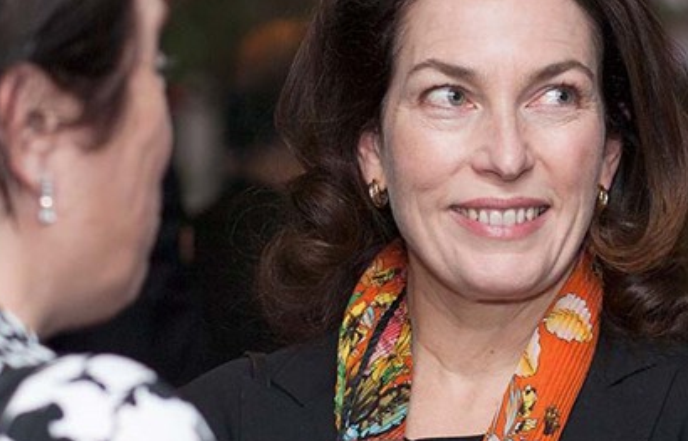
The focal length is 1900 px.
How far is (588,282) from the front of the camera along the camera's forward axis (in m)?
2.64

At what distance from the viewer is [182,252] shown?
3709mm

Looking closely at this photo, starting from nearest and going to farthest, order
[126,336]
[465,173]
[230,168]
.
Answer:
[465,173]
[126,336]
[230,168]

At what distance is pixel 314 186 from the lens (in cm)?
293

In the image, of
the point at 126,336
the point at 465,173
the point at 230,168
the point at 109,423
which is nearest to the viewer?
the point at 109,423

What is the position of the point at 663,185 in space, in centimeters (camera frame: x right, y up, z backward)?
(45, 5, -269)

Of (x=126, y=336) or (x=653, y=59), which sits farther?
(x=126, y=336)

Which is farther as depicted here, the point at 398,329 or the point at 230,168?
the point at 230,168

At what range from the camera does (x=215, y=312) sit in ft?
12.7

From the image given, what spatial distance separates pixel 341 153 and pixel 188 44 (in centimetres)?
441

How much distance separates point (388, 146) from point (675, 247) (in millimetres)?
431

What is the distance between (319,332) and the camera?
2.83m

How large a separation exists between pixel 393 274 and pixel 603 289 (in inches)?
13.0

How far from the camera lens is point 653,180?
270 cm

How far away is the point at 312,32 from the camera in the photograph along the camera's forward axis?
289 cm

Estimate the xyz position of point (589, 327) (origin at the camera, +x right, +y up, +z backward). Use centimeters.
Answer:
(33, -15, -258)

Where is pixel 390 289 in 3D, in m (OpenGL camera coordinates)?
(0.07, -0.10, -2.79)

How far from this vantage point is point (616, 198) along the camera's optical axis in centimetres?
276

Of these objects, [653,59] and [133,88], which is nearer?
[133,88]

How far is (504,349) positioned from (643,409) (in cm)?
25

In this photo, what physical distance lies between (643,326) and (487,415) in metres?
0.25

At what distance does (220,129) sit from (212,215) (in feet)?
10.4

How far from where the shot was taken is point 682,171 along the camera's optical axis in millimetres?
2698
